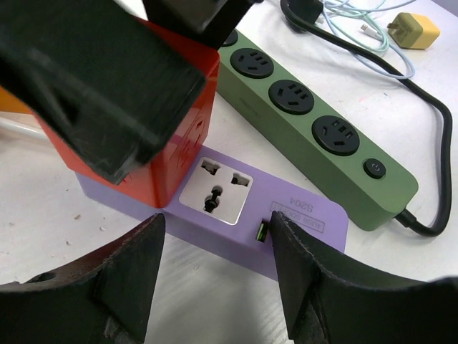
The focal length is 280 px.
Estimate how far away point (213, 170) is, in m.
0.166
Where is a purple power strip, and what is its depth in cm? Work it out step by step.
Location: (317, 214)
Edges: (196, 245), (233, 159)
Apparent size = sqrt((233 - 196)^2 + (245 - 159)^2) = 94 px
Actual size ≈ 5.5 cm
Distance = focal length * actual size / apparent size = 280 * 5.5 / 94 = 16.4 cm
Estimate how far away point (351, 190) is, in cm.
18.8
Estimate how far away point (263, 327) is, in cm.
15.1
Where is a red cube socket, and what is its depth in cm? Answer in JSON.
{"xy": [152, 184], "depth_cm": 12.0}
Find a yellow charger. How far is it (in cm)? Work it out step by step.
Location: (412, 30)
Edges: (397, 15), (428, 47)
Apparent size = sqrt((428 - 397)^2 + (47 - 15)^2) = 45 px
Actual size ≈ 5.8 cm
Distance = focal length * actual size / apparent size = 280 * 5.8 / 45 = 36.1 cm
